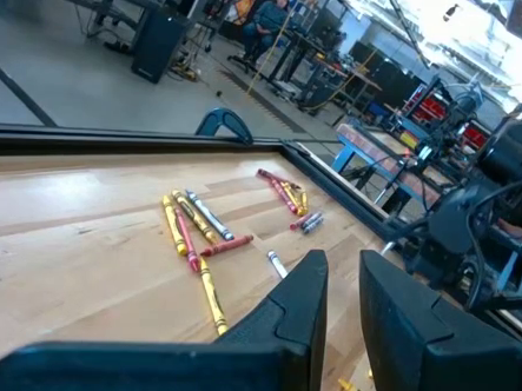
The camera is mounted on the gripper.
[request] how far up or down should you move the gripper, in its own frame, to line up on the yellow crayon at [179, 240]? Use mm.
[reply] The gripper should go 111 millimeters down.
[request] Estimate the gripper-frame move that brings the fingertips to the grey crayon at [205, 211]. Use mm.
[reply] Shift 136 millimeters to the left, 107 millimeters down and 323 millimeters forward.
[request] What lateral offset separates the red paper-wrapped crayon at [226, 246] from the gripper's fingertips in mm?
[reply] From here, 105 millimeters to the left.
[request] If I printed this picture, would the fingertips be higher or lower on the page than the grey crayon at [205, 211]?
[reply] The fingertips are lower in the picture.
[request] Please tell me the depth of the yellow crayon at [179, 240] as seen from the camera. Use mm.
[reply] It's 383 millimeters away.
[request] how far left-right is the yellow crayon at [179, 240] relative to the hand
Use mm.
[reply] Best guess: 143 millimeters to the left.
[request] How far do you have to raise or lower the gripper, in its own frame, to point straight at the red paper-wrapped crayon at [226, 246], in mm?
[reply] Go 134 millimeters down.
